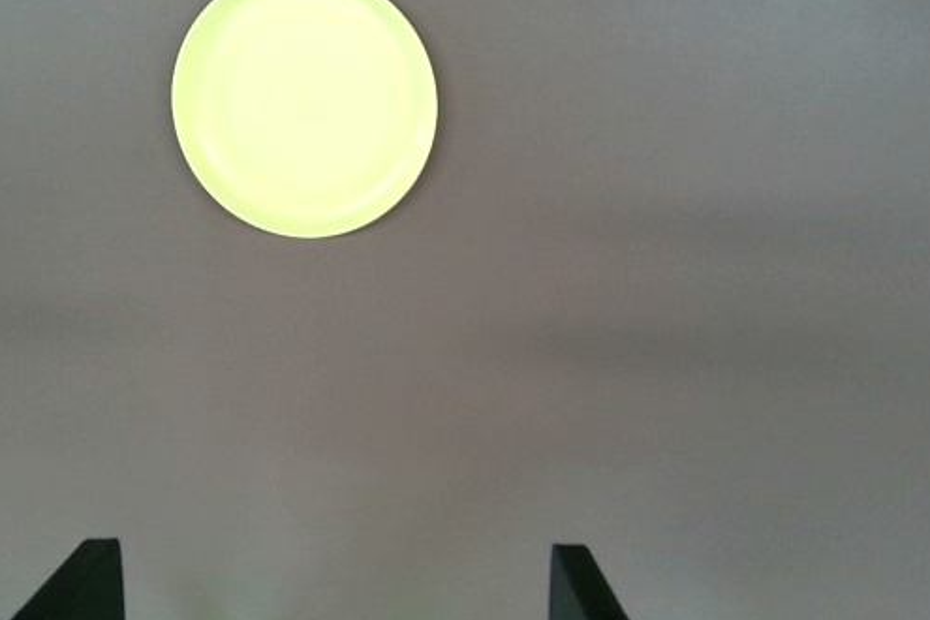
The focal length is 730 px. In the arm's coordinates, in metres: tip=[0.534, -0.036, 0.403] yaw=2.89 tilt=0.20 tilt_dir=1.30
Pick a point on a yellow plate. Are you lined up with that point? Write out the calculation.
Yellow plate: at (301, 89)
Spot straight below the gripper: (372, 211)
Offset right in the picture ≈ -0.048 m
Offset up in the picture ≈ 0.088 m
Picture right, in the arm's axes = (cos(yaw), sin(yaw)) = (cos(2.89), sin(2.89)) = (-0.969, 0.249)
Picture up, in the arm's axes = (-sin(yaw), cos(yaw)) = (-0.249, -0.969)
Move = offset right × picture right + offset up × picture up = -0.048 × (-0.969, 0.249) + 0.088 × (-0.249, -0.969) = (0.025, -0.097) m
Goal = tip + move = (0.534, -0.036) + (0.025, -0.097) = (0.559, -0.133) m
Distance to move = √(0.025² + (-0.097)²) = 0.100 m
Lined up (within 0.02 m)? 0.100 ≥ 0.02, so no
